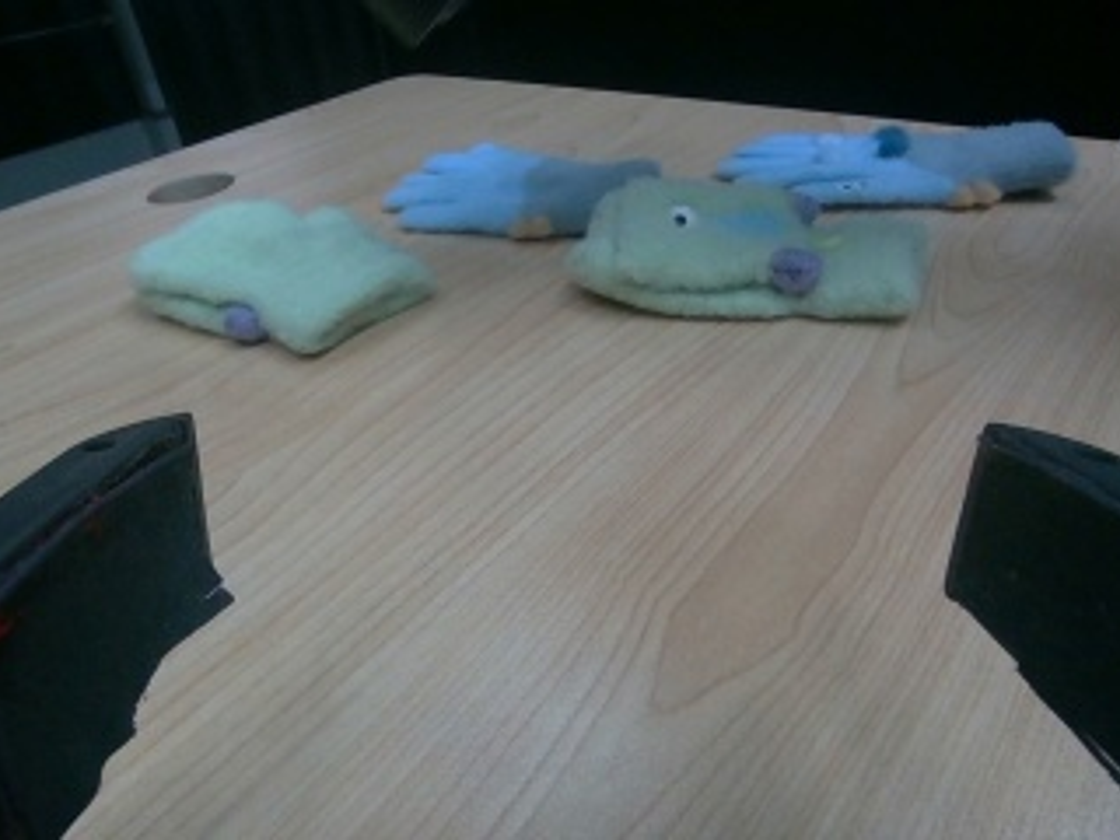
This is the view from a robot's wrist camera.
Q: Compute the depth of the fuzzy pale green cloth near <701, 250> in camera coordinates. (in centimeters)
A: 24.8 cm.
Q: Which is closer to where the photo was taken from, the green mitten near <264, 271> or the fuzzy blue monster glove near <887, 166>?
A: The green mitten.
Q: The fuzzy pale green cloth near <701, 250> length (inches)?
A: 4.3 in.
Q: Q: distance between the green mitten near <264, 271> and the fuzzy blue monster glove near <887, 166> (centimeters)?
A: 26.2 cm.
